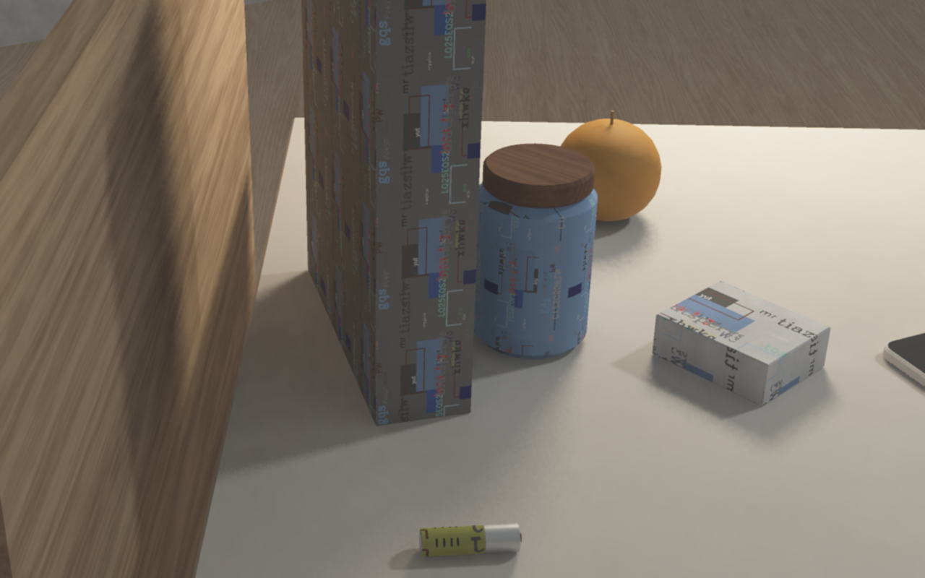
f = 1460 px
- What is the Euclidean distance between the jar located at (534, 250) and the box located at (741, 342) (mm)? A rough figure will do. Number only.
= 137
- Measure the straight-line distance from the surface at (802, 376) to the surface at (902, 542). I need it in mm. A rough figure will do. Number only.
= 158
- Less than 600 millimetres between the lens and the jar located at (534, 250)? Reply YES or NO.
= NO
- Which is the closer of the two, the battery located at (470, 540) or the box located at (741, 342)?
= battery
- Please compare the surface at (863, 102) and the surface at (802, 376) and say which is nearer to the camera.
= surface at (802, 376)
